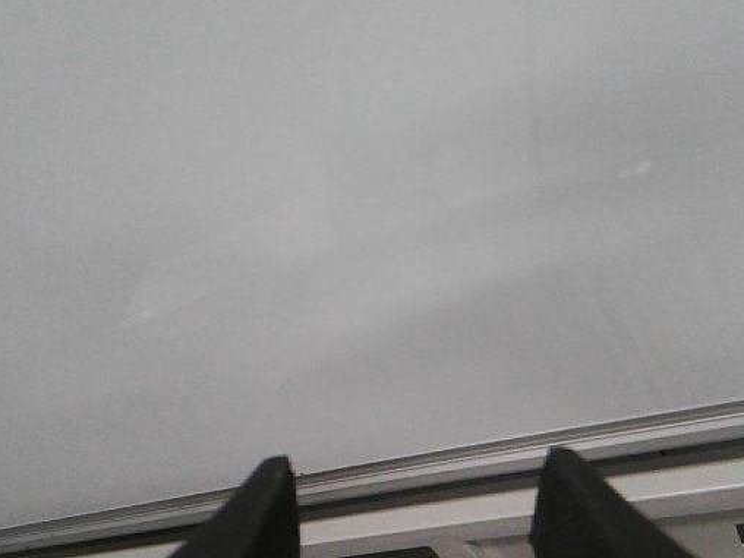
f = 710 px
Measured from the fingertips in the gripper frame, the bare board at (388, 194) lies 0.9 centimetres left, 2.6 centimetres up and 12.5 centimetres forward.
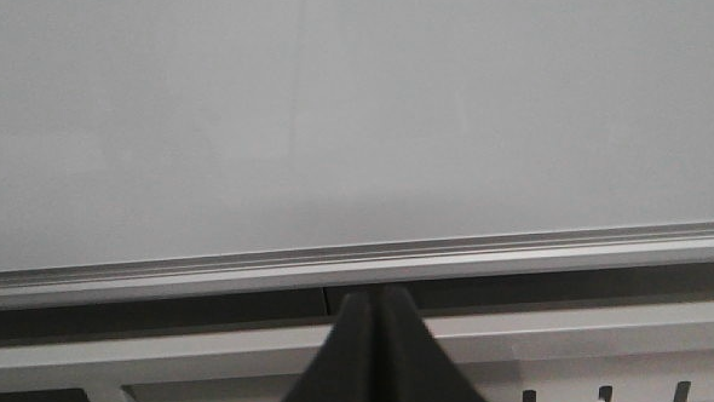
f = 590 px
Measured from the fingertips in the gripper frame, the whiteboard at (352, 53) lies 1.0 centimetres left, 3.4 centimetres up and 13.0 centimetres forward.
